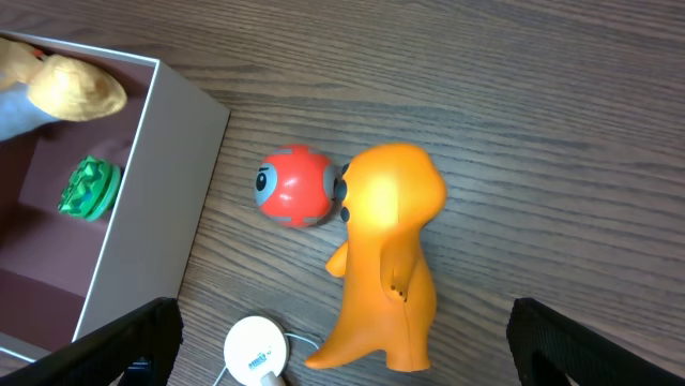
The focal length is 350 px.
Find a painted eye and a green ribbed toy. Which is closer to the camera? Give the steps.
Painted eye: pixel (268, 176), depth ~ 22.7 cm
Green ribbed toy: pixel (89, 194), depth ~ 26.8 cm
Depths: 22.7 < 26.8
Closer to the camera: painted eye
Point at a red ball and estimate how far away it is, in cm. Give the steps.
Location: (295, 175)
Endpoints: (290, 225), (299, 145)
Size in the image = sqrt((299 - 290)**2 + (225 - 145)**2) = 81 px
True size ~ 5.4 cm
Depth = focal length * true size / size in the image = 350 * 5.4 / 81 = 23.3 cm
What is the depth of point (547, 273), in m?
0.242
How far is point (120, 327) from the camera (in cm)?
7.3
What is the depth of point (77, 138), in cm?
32.1
